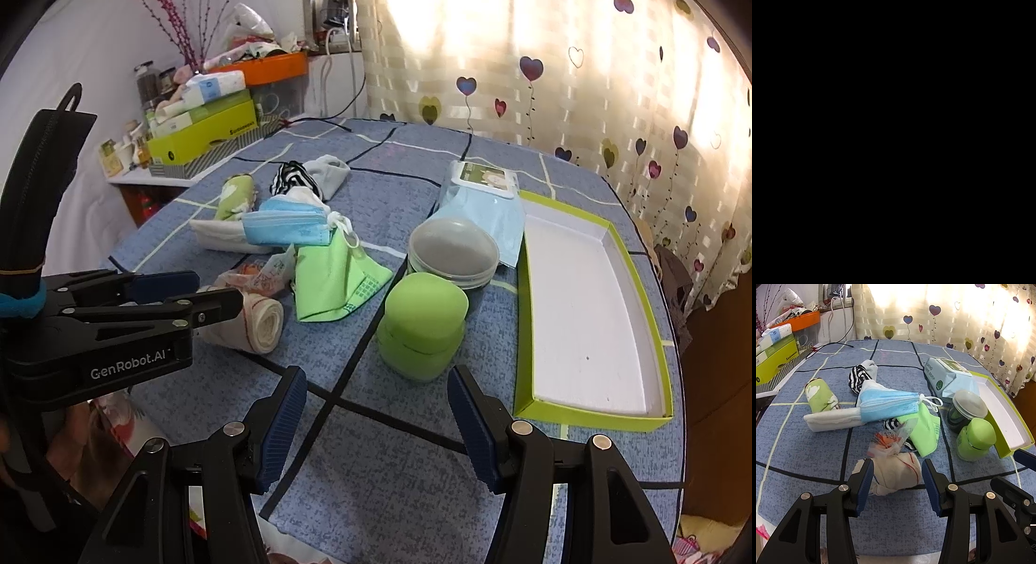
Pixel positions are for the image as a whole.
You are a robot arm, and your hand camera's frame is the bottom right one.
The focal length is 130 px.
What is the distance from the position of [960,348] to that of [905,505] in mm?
842

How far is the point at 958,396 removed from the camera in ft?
0.695

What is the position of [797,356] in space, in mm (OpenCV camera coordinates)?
(-407, -282, 381)

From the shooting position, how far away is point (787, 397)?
0.257 m

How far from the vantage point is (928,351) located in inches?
19.77

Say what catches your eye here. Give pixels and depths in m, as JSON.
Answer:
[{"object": "folded white cloth", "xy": [832, 418], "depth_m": 0.188}, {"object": "rolled white cloth", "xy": [897, 473], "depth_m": 0.137}, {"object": "blue checked bench", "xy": [790, 456], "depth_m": 0.169}]

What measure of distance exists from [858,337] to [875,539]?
28.75 inches

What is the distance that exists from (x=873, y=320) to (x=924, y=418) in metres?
0.607

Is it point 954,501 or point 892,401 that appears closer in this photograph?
point 954,501

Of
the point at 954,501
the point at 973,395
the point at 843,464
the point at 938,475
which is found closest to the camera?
the point at 954,501

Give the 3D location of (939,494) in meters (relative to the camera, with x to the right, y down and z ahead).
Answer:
(0.027, 0.043, 0.071)

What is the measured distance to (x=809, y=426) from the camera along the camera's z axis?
185 millimetres

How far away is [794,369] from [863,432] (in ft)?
1.433

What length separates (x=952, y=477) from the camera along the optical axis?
7.02 inches

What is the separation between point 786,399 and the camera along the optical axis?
253 millimetres

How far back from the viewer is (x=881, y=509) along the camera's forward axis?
0.142m

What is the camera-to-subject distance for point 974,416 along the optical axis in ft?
0.613

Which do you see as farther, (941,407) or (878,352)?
(878,352)
